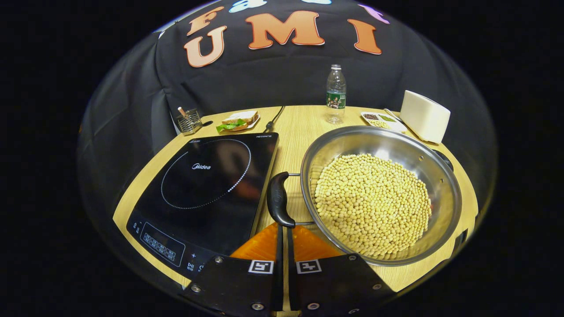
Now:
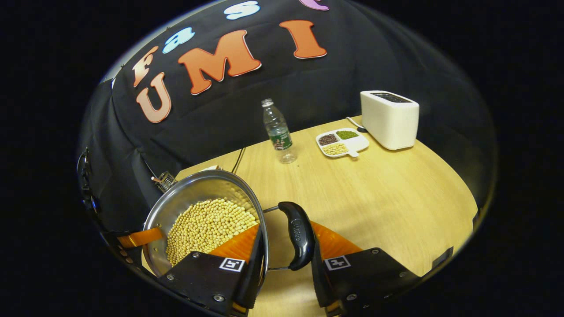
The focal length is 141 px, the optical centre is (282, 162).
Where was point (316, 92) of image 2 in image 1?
[364, 79]
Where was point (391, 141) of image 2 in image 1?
[425, 133]
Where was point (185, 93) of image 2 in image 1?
[242, 46]
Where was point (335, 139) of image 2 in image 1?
[378, 118]
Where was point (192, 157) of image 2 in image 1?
[219, 106]
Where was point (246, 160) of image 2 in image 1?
[288, 114]
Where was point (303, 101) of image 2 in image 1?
[351, 83]
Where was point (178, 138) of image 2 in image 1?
[214, 85]
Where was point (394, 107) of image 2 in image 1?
[434, 106]
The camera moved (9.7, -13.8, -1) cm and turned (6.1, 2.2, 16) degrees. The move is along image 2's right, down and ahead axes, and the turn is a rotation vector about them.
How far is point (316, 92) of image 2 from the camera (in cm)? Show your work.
In image 1: (364, 79)
Lens distortion: too large to triangulate
Depth ≈ 59.0 cm
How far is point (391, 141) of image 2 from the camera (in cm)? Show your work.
In image 1: (425, 133)
Lens distortion: too large to triangulate
Depth ≈ 31.0 cm
